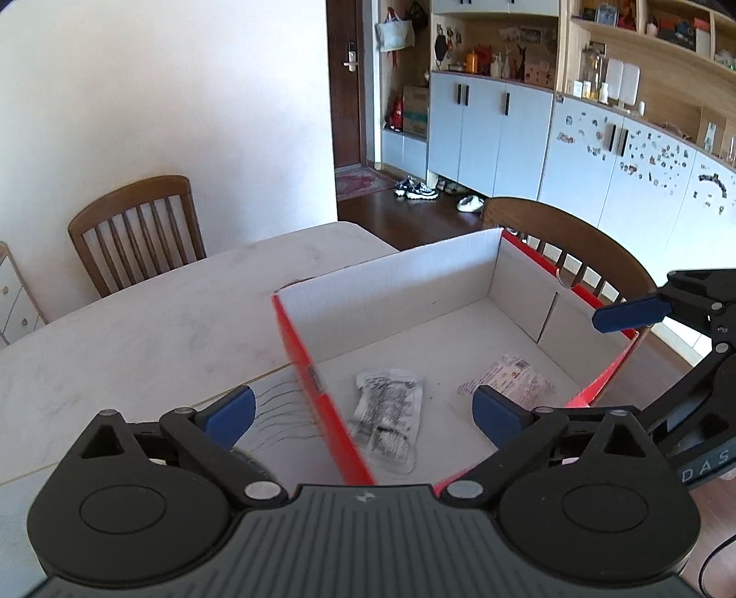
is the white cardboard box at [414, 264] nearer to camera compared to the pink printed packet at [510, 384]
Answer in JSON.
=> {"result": false}
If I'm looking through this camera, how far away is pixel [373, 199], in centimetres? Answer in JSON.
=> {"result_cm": 255.7}
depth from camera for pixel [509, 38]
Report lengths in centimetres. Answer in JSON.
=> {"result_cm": 164.8}
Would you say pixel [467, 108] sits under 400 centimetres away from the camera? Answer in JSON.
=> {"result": true}
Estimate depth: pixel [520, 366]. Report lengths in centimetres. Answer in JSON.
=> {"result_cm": 30.7}
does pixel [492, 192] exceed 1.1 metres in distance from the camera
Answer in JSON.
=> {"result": true}
